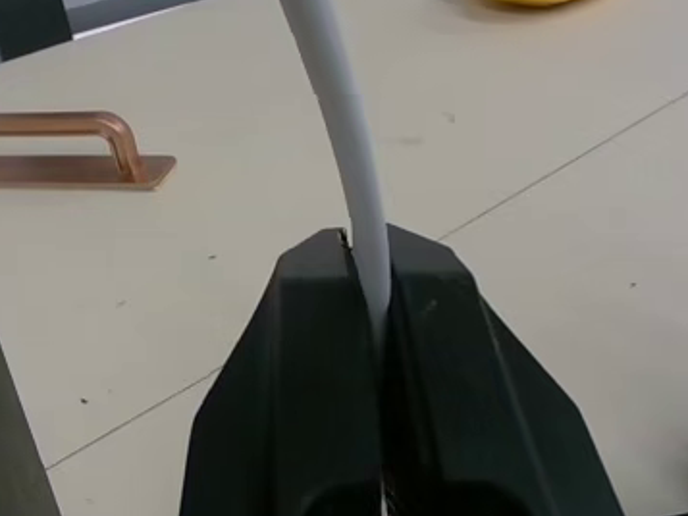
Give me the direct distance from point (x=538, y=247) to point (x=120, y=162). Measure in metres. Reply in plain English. roughly 0.195 m
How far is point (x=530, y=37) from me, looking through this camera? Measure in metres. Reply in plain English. It's 0.474 m away.
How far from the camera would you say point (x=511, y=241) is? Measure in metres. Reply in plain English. Depth: 0.300 m.
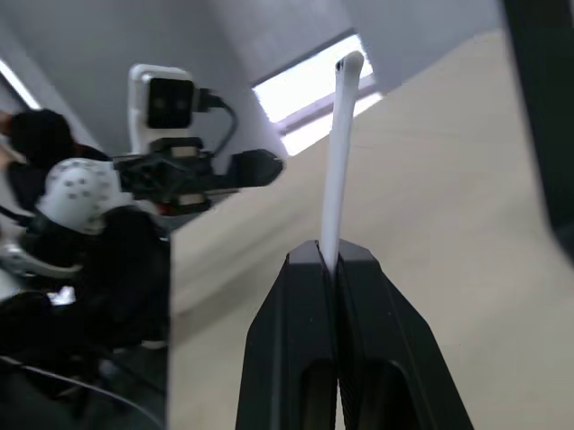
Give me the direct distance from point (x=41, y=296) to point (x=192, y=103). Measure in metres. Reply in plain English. roughly 0.242 m
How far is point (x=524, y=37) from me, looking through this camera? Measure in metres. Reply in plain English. It's 0.156 m away.
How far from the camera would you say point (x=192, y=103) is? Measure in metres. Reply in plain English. Depth: 0.298 m.
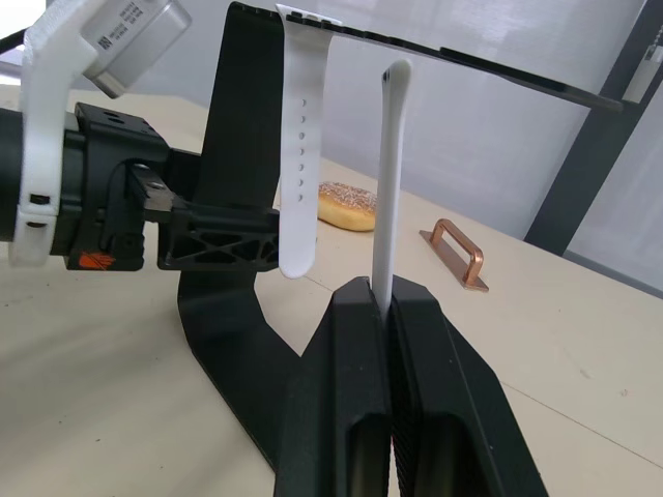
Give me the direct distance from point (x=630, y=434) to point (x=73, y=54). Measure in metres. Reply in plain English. roughly 0.369 m
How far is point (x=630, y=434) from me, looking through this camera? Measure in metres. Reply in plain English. It's 0.269 m away.
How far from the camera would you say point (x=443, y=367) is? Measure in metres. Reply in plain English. Depth: 0.065 m.
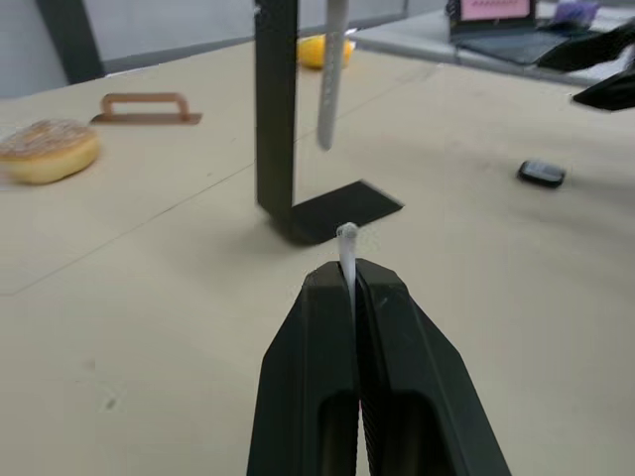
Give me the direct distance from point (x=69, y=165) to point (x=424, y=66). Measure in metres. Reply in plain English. roughly 0.640 m
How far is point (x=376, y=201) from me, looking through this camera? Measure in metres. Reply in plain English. It's 0.346 m away.
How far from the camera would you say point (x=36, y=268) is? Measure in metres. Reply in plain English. Depth: 0.271 m.
